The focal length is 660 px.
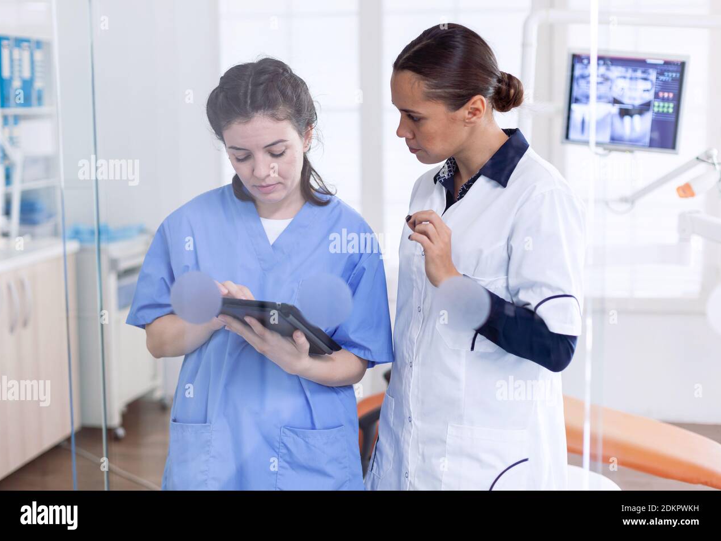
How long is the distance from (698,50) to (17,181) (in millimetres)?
2433

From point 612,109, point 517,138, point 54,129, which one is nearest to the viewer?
point 517,138

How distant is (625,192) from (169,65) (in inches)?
36.2

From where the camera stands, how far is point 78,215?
1.16m

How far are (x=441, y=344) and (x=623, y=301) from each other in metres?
0.59

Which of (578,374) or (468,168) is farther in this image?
(578,374)

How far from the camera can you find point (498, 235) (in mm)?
980

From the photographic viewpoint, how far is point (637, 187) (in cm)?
134

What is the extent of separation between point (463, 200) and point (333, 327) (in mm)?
286

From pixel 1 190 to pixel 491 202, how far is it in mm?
2336

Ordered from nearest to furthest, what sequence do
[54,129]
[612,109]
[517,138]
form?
1. [517,138]
2. [612,109]
3. [54,129]

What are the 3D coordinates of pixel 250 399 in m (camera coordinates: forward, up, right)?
(1.04, -0.21, -0.18)

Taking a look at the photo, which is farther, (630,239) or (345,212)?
(630,239)

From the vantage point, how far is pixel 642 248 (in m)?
1.42

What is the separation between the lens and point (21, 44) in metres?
2.65

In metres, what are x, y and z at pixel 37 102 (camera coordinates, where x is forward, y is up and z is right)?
(2.67, 0.68, -1.32)

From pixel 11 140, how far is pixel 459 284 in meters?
2.38

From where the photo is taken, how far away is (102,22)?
1.09 meters

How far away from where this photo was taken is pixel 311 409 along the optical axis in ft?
3.45

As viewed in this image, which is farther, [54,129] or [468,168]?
[54,129]

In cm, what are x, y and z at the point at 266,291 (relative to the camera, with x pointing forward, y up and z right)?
(102, -3, -15)

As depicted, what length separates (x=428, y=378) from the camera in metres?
1.04
